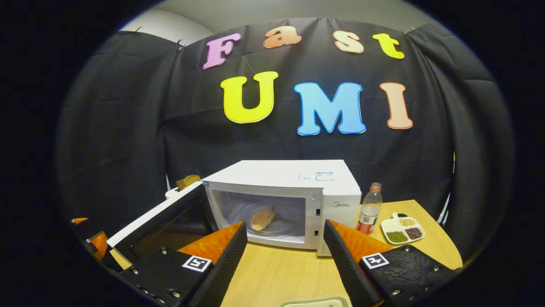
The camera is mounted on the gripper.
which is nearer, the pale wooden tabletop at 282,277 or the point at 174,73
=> The pale wooden tabletop at 282,277
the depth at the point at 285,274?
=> 26.5 cm
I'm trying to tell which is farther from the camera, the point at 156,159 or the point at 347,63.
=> The point at 156,159
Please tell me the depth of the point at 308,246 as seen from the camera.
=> 33.9 cm
